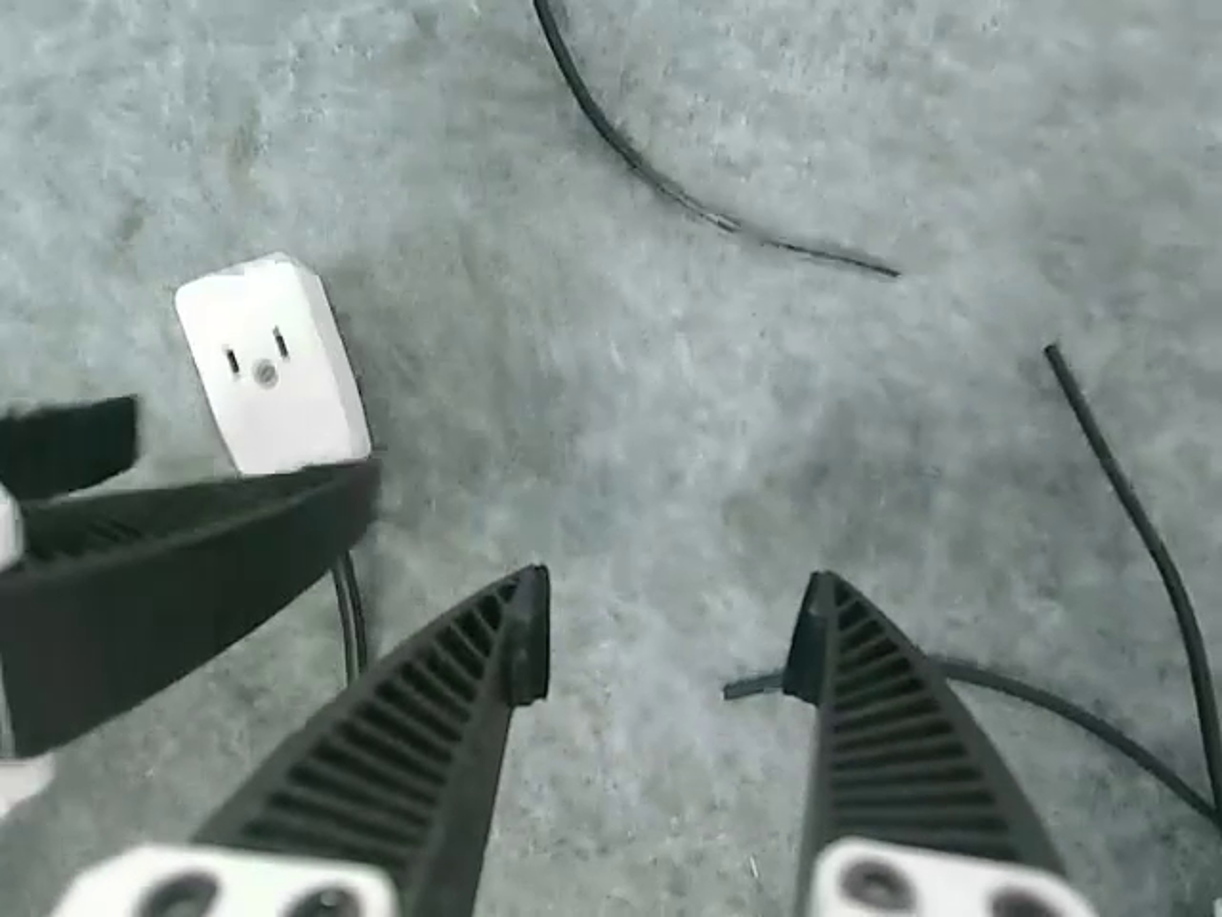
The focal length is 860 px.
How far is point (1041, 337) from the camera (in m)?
0.21
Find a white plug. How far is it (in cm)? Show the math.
Pixel: (256, 319)
Endpoints: (207, 393), (342, 346)
Apparent span = √((342 − 207)² + (393 − 346)²) = 143 px
Physical span ≈ 3.3 cm
Depth = focal length × physical span / apparent span = 860 × 3.3 / 143 = 19.8 cm
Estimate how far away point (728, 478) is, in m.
0.21
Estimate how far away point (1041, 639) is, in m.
0.21
